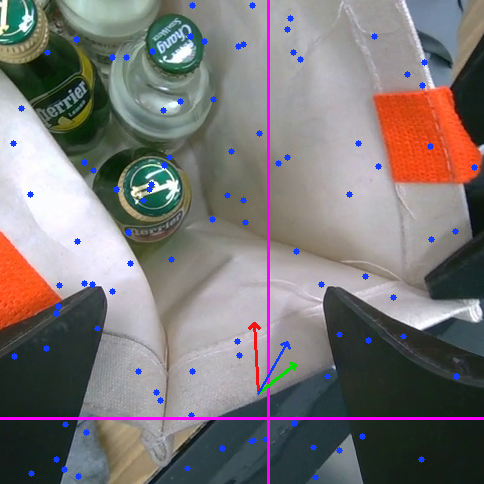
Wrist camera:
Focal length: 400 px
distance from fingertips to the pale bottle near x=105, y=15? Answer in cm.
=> 18.1 cm
